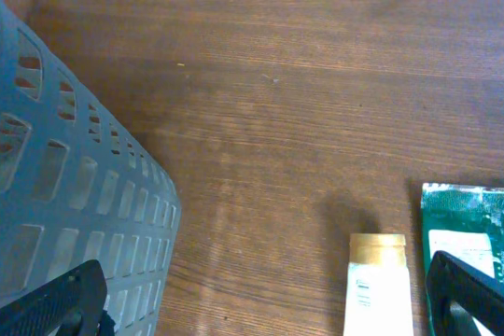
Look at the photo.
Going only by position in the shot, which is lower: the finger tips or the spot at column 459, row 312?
The spot at column 459, row 312.

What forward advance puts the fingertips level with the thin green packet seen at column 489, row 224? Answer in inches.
6.2 inches.

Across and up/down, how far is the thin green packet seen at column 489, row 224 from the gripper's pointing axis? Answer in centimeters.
Right: 21.5 centimeters, then down: 9.7 centimeters.

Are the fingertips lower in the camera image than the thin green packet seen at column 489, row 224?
Yes.

